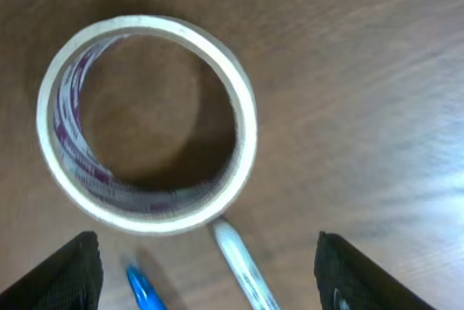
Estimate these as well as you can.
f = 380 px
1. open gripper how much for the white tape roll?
0.091 metres
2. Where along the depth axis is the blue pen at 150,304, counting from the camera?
0.192 metres
